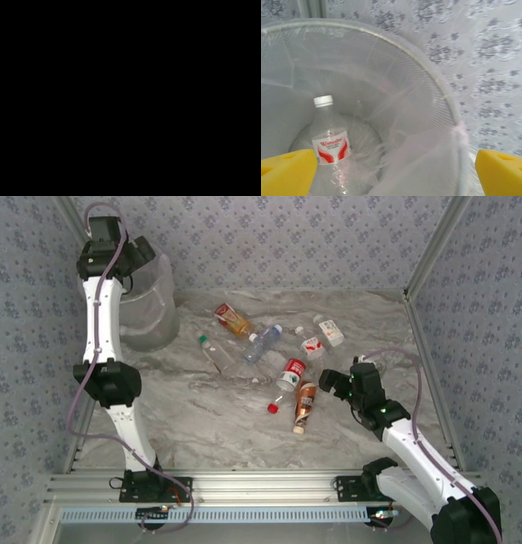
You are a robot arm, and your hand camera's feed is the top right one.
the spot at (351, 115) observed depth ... 0.38 m
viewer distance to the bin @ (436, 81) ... 0.20 m
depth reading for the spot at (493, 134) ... 0.42 m
